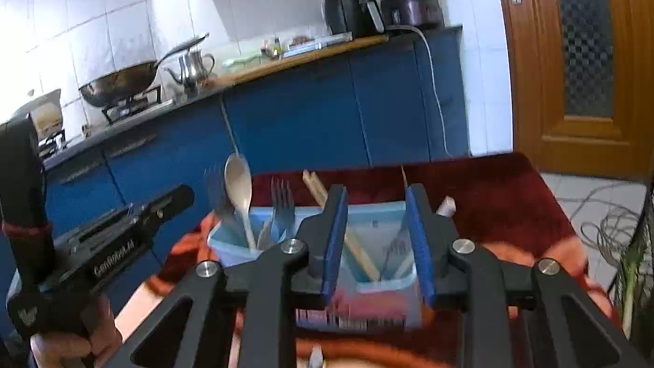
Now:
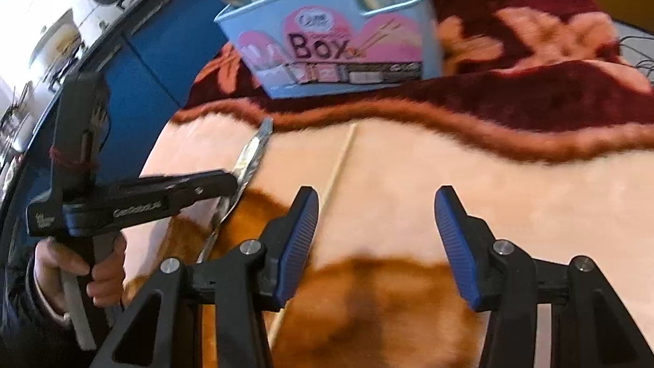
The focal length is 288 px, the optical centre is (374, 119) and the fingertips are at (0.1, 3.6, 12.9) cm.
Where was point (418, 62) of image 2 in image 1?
[401, 318]
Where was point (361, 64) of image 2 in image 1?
[349, 316]
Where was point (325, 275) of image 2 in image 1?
out of view
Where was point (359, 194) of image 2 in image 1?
out of view
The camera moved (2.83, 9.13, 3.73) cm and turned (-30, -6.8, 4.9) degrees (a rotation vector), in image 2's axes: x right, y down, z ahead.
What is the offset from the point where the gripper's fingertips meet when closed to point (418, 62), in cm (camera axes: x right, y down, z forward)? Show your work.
Same point in image 1: (401, 318)
Lens distortion: too large to triangulate
Depth by eye ≈ 22.9 cm
Right of the camera = (x - centre x) × depth / focal length = (418 - 374) × 22.9 / 288 = 3.5 cm
Down from the camera = (y - centre y) × depth / focal length = (62 - 119) × 22.9 / 288 = -4.5 cm
Offset = (right, down, depth) - fingertips = (3.5, -4.5, 22.9) - (0.1, 3.6, 12.9) = (3.4, -8.1, 10.0) cm
Would the fingertips close on that exact spot? no
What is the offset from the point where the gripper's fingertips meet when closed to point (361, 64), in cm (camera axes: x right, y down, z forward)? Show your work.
Same point in image 1: (349, 316)
Lens distortion: too large to triangulate
Depth by eye ≈ 23.5 cm
Right of the camera = (x - centre x) × depth / focal length = (361 - 374) × 23.5 / 288 = -1.1 cm
Down from the camera = (y - centre y) × depth / focal length = (64 - 119) × 23.5 / 288 = -4.5 cm
Offset = (right, down, depth) - fingertips = (-1.1, -4.5, 23.5) - (0.1, 3.6, 12.9) = (-1.2, -8.1, 10.6) cm
Would the fingertips close on that exact spot? no
